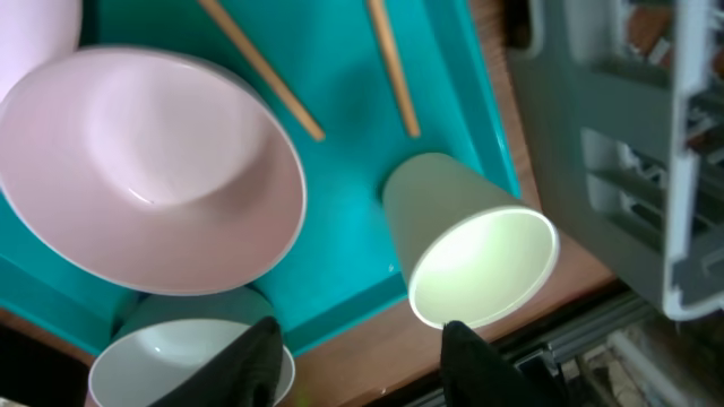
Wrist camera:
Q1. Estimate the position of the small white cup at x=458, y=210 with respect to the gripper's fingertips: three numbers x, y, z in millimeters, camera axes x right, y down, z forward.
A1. (43, -31, 68)

